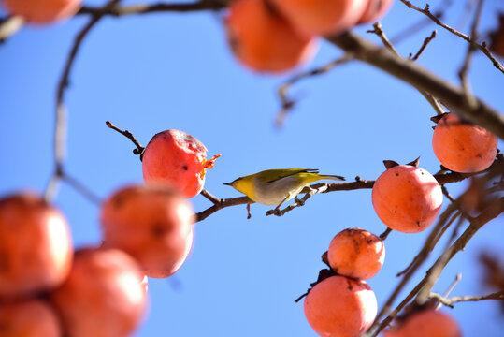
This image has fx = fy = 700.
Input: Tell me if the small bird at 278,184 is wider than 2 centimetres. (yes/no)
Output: Yes
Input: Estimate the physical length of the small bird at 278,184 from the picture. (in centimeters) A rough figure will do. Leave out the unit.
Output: 10
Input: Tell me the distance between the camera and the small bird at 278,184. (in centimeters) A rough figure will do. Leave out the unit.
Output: 61
